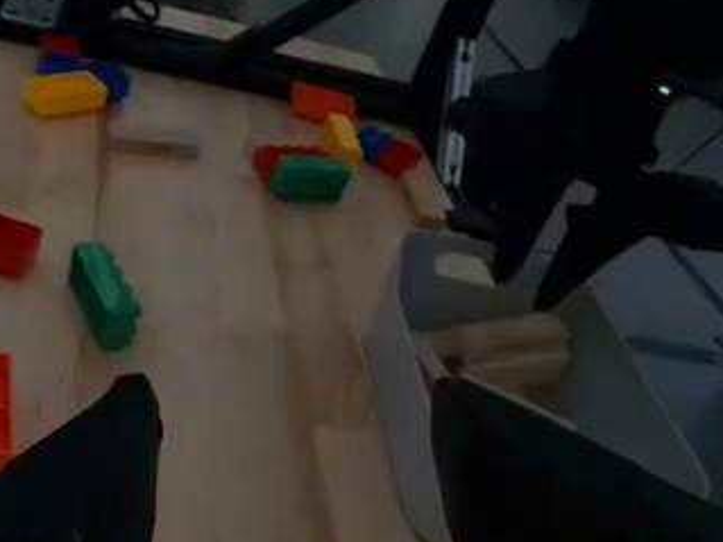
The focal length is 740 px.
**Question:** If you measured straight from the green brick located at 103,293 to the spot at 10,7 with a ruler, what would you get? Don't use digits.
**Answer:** Forty-two centimetres

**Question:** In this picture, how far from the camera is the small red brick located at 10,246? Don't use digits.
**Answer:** Forty-two centimetres

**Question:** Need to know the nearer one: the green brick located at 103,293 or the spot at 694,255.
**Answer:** The green brick located at 103,293

